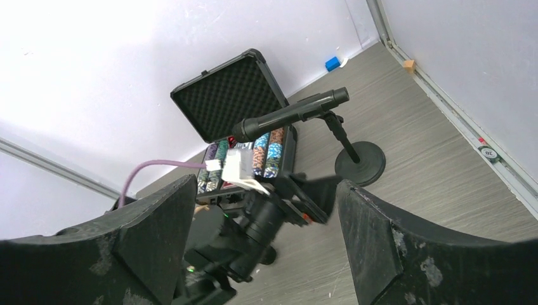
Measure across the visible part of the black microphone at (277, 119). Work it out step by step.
Real size ≈ 23.0 cm
Edges: (233, 135), (348, 95)
Apparent size = sqrt((348 - 233)^2 + (135 - 95)^2) = 122 px
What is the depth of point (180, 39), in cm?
77.0
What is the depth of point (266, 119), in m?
0.519
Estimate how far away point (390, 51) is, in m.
0.761
